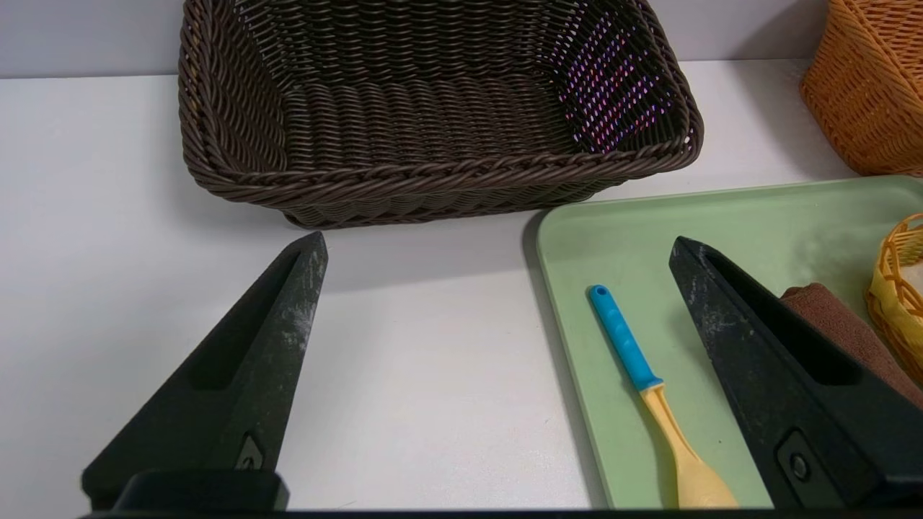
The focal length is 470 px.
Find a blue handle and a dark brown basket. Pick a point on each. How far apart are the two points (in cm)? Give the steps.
Blue handle: pixel (645, 380), depth: about 29.7 cm
Dark brown basket: pixel (379, 110), depth: about 38.0 cm
Difference in the image plane: about 27.3 cm
Depth difference = 38.0 - 29.7 = 8.3 cm
Straight-line distance = sqrt(difference in the image plane^2 + depth difference^2) = sqrt(27.3^2 + 8.3^2) = 28.5 cm
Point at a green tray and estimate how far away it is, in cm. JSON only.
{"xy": [799, 233], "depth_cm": 38.4}
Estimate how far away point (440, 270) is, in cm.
33.3
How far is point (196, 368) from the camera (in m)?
0.08
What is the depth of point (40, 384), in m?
0.27
